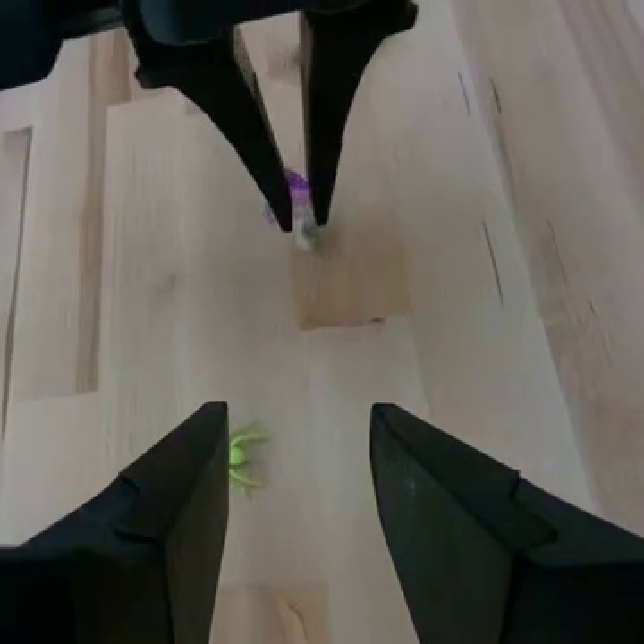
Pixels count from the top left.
Getting the TCP in line with the green spider takes 0.4 inches to the left and 2.3 inches down.
The fingertips would draw level with the green spider after a forward move of 3.8 inches.
